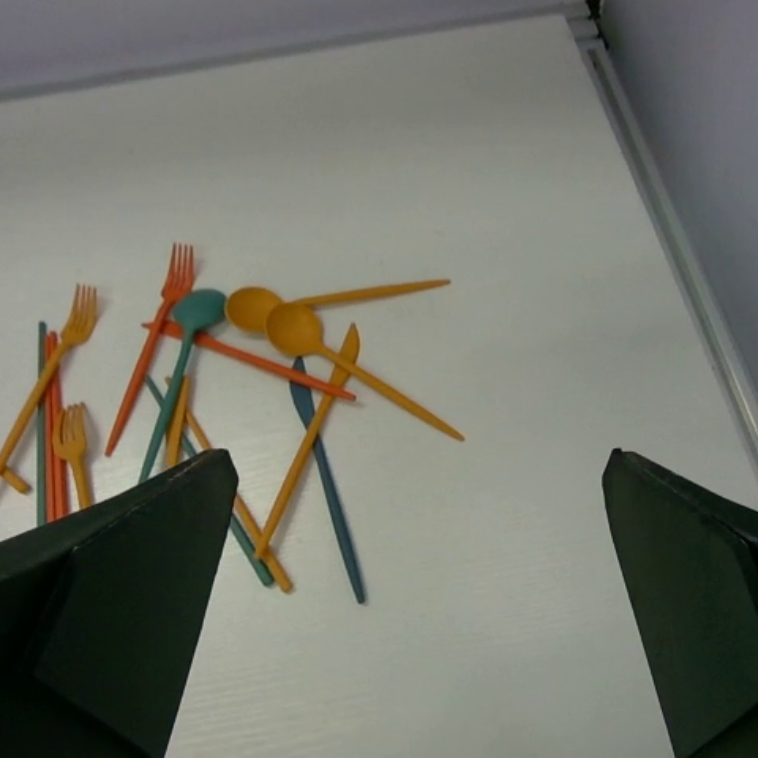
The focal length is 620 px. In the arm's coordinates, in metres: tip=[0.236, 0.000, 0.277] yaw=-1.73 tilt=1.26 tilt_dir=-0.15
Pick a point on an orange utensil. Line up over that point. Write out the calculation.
Orange utensil: at (179, 280)
Going straight down, the gripper lands at: (430, 576)
Gap right in the picture ≈ -0.202 m
Gap up in the picture ≈ 0.231 m
Picture right, in the arm's axes = (cos(yaw), sin(yaw)) = (cos(-1.73), sin(-1.73)) = (-0.159, -0.987)
Picture up, in the arm's axes = (-sin(yaw), cos(yaw)) = (0.987, -0.159)
Move = gap right × picture right + gap up × picture up = -0.202 × (-0.159, -0.987) + 0.231 × (0.987, -0.159) = (0.260, 0.163) m
New position = tip + move = (0.236, 0.000) + (0.260, 0.163) = (0.496, 0.163) m
Length of the move = √(0.260² + 0.163²) = 0.307 m
Lined up already (within 0.02 m)? 0.307 ≥ 0.02, so no
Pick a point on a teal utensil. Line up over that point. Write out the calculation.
Teal utensil: at (196, 311)
Going straight down, the gripper lands at: (430, 576)
Gap right in the picture ≈ -0.180 m
Gap up in the picture ≈ 0.197 m
Picture right, in the arm's axes = (cos(yaw), sin(yaw)) = (cos(-1.73), sin(-1.73)) = (-0.159, -0.987)
Picture up, in the arm's axes = (-sin(yaw), cos(yaw)) = (0.987, -0.159)
Move = gap right × picture right + gap up × picture up = -0.180 × (-0.159, -0.987) + 0.197 × (0.987, -0.159) = (0.223, 0.146) m
New position = tip + move = (0.236, 0.000) + (0.223, 0.146) = (0.459, 0.146) m
Length of the move = √(0.223² + 0.146²) = 0.267 m
Lined up already (within 0.02 m)? 0.267 ≥ 0.02, so no
